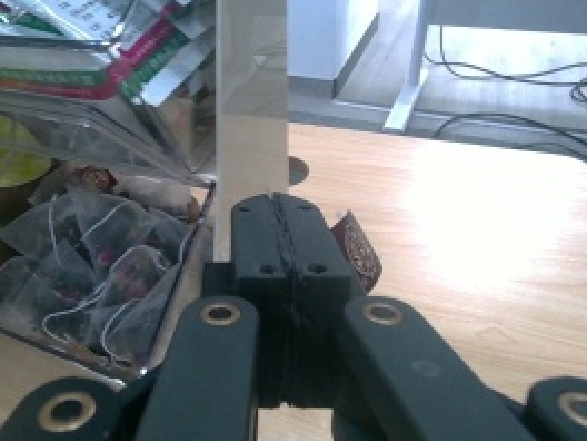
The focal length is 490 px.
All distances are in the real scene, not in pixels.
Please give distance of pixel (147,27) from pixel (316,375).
13.7 centimeters

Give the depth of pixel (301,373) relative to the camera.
8.5 centimeters

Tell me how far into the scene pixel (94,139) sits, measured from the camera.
20.2 centimeters

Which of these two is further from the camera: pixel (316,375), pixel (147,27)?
pixel (147,27)

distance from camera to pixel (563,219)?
38.1 centimeters

